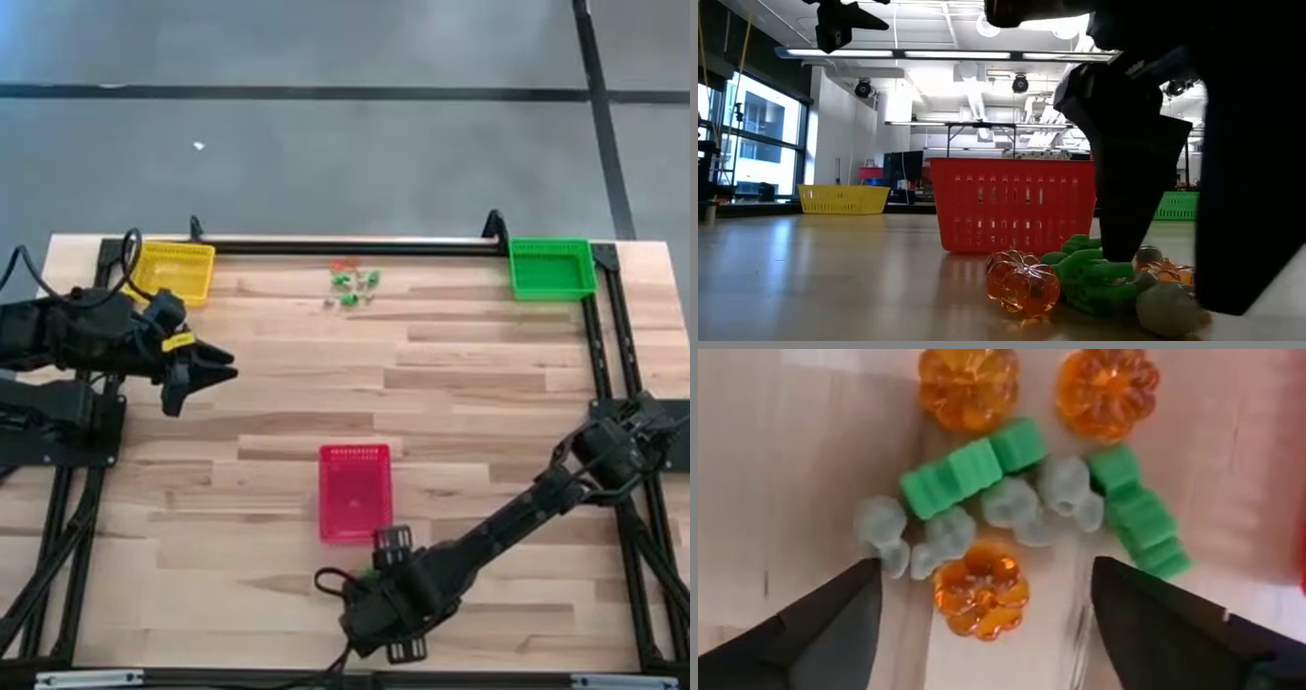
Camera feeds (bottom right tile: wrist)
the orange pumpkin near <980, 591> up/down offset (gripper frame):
0.005 meters down
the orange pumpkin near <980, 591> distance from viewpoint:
0.110 meters
